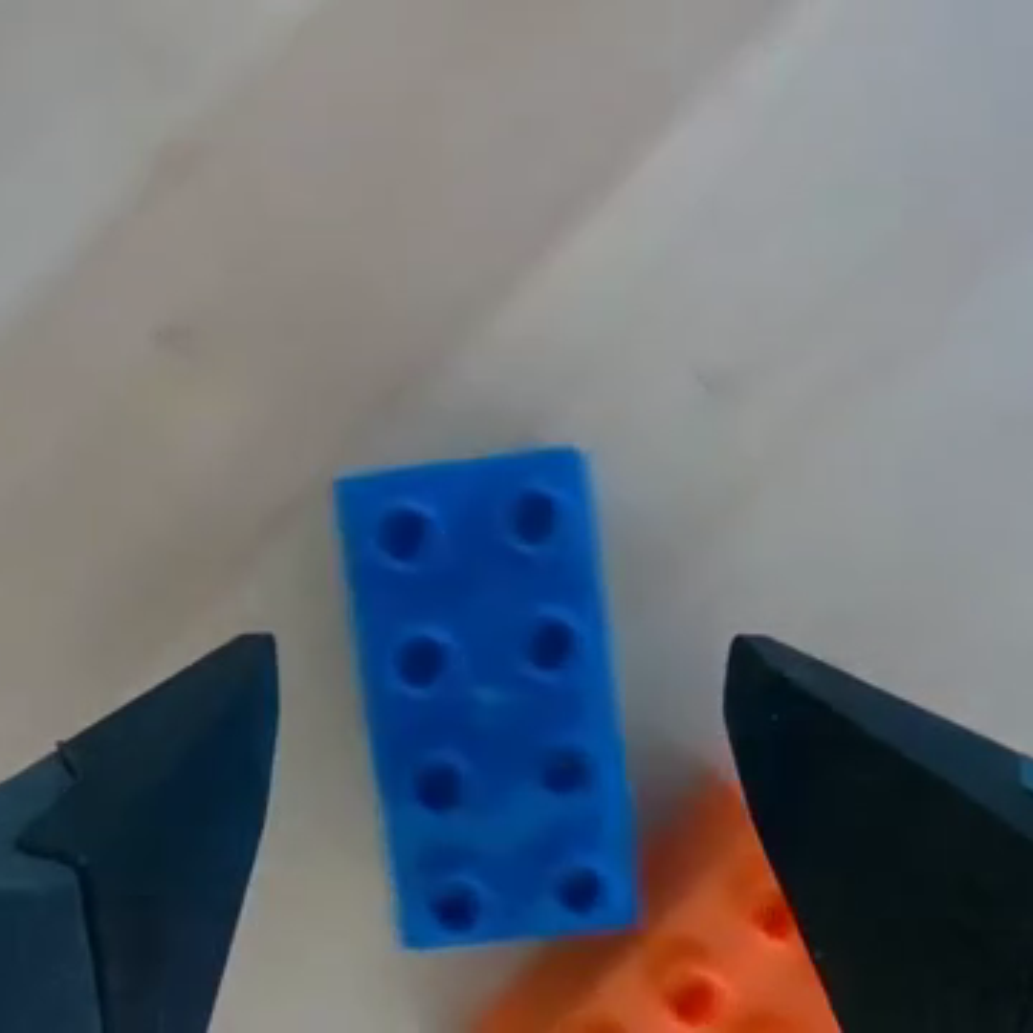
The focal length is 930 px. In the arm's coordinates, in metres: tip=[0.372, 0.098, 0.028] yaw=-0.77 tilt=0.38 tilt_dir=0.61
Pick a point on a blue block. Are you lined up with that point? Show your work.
Blue block: pixel (489, 690)
Going straight down, the gripper lands at: (485, 681)
Offset right in the image ≈ 0.001 m
Offset up in the image ≈ -0.001 m
Image right, in the arm's axes = (cos(yaw), sin(yaw)) = (cos(-0.77), sin(-0.77)) = (0.718, -0.696)
Image up, in the arm's axes = (-sin(yaw), cos(yaw)) = (0.696, 0.718)
Move = offset right × image right + offset up × image up = 0.001 × (0.718, -0.696) + (-0.001) × (0.696, 0.718) = (0.000, -0.001) m
New position = tip + move = (0.372, 0.098) + (0.000, -0.001) = (0.372, 0.097) m
Length of the move = √(0.000² + (-0.001)²) = 0.001 m
Lined up (within 0.02 m)? 0.001 < 0.02, so yes
